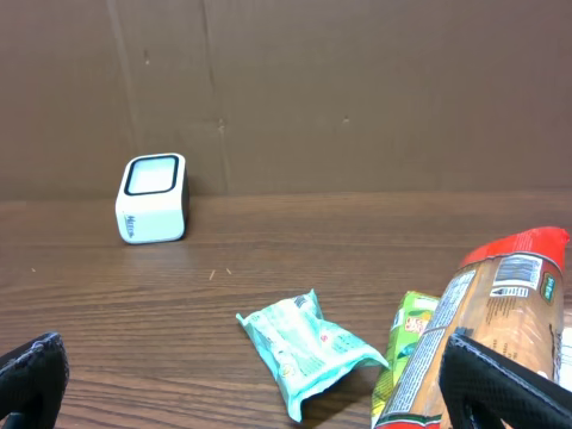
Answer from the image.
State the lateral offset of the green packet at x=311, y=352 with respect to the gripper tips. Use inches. 1.7 in to the right.
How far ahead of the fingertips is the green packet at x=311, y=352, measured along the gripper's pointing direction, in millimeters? 149 mm.
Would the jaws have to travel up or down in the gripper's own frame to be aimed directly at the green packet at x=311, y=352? Down.
